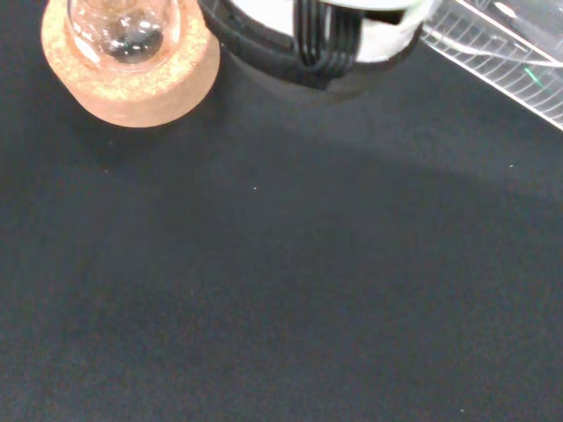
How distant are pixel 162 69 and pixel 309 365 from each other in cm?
14.9

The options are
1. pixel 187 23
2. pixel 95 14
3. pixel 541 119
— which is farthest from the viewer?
pixel 541 119

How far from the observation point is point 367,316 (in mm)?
246

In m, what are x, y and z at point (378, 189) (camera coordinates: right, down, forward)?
(0.046, -0.011, 0.262)

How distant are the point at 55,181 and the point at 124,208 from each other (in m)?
0.036

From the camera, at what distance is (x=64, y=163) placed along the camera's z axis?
10.42 inches

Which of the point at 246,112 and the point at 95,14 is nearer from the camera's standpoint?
the point at 95,14

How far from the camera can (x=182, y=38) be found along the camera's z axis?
0.816 ft

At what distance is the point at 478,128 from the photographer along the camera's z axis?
0.270 meters

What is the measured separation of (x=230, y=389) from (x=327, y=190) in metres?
0.102

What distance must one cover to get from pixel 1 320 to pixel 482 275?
8.68 inches

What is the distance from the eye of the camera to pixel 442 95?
274 millimetres

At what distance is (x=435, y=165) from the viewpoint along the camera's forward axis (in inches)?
10.42

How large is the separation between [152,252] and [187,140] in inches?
2.31

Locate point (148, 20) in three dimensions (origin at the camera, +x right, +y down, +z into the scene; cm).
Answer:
(-6.0, -8.5, 24.1)

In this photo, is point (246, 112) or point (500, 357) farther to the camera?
point (246, 112)

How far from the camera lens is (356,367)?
0.789 ft

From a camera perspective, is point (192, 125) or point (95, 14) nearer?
point (95, 14)

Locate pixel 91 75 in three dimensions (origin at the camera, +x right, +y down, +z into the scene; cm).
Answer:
(-8.6, -6.1, 24.3)

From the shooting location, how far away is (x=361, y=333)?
0.244 meters

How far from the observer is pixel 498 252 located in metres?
0.254

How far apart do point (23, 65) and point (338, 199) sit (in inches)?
6.90

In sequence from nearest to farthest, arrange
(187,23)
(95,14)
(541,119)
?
1. (95,14)
2. (187,23)
3. (541,119)
